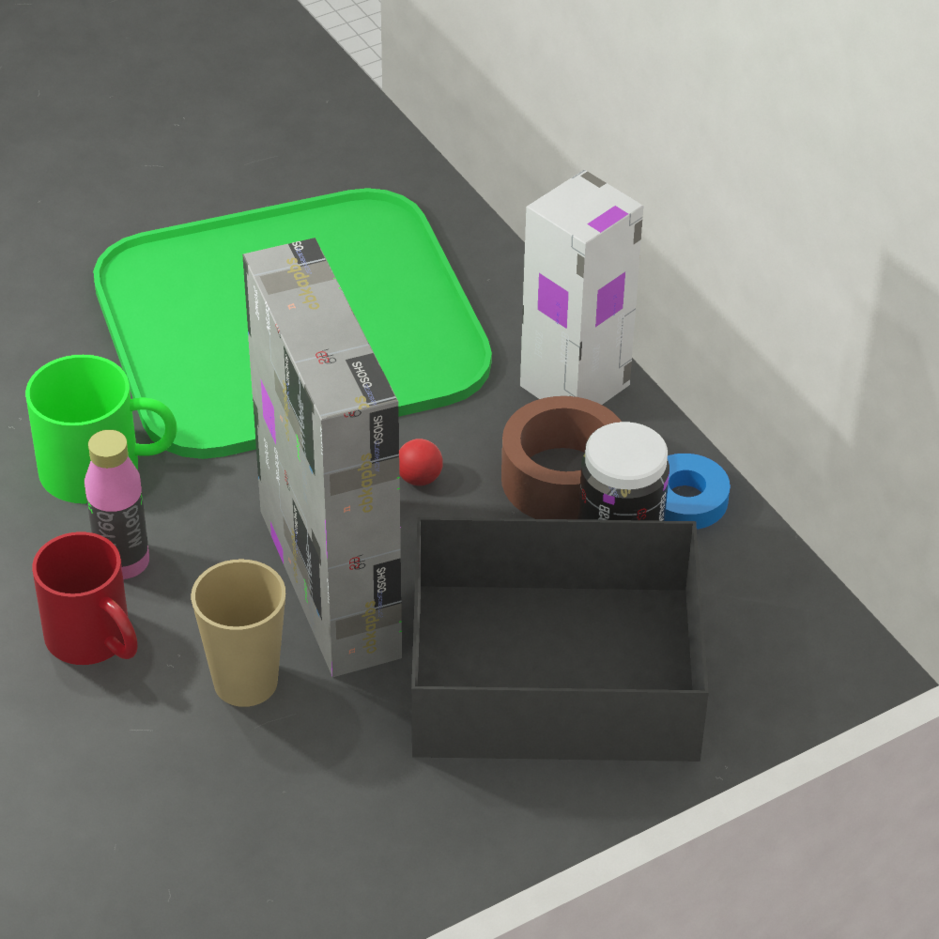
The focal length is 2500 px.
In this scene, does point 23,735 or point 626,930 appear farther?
point 23,735

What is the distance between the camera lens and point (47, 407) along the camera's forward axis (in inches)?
83.58

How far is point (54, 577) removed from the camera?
6.549 ft

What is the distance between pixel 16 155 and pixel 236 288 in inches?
11.85

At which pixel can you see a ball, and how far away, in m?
(420, 462), 2.103 m

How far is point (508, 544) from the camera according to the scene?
201.0cm

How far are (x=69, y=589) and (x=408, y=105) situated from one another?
1.190 meters

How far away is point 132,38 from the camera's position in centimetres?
257.8

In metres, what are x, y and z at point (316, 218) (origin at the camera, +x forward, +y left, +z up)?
(2.375, 0.145, 0.238)

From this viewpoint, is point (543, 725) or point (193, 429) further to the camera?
point (193, 429)

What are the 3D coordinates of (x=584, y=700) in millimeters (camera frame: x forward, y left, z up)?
(1876, -86, -173)

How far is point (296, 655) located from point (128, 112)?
734mm

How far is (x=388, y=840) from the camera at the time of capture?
1872 mm

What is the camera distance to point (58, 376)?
211.2 centimetres

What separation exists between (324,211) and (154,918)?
806mm

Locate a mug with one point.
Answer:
(83, 599)

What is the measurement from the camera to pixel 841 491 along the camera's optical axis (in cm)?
246.8

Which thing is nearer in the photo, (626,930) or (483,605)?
(626,930)

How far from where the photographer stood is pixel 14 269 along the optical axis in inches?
91.47
